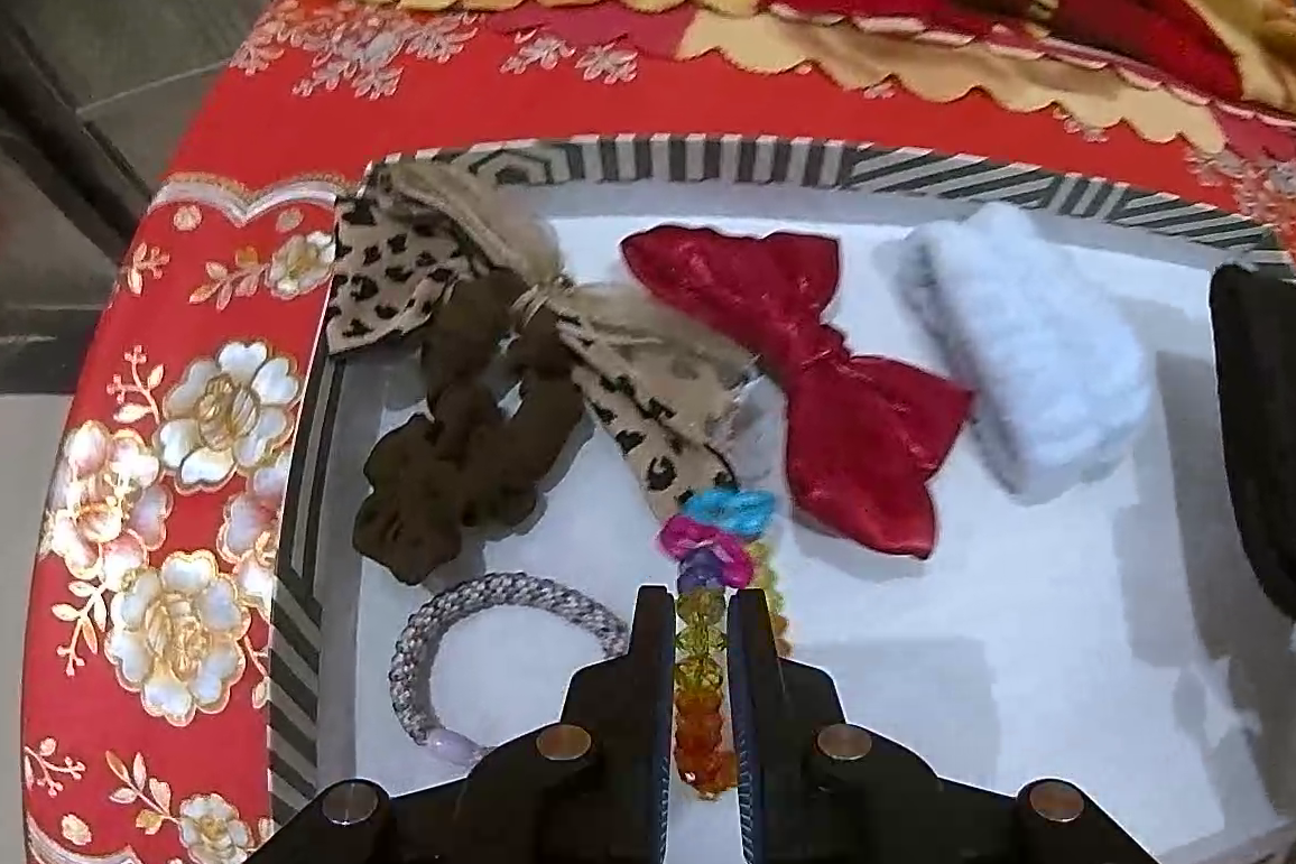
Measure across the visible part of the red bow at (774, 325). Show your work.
Actual size ≈ 9.9 cm
Endpoints: (685, 226), (932, 502)
Size in the image = √((932 − 685)² + (502 − 226)²) = 370 px
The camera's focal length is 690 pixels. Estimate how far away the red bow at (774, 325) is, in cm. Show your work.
Depth = focal length × actual size / size in the image = 690 × 9.9 / 370 = 18.5 cm
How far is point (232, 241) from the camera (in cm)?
22.0
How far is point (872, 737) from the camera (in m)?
0.080
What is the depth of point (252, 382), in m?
0.200
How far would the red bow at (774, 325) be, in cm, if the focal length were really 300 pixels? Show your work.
Depth = focal length × actual size / size in the image = 300 × 9.9 / 370 = 8.0 cm
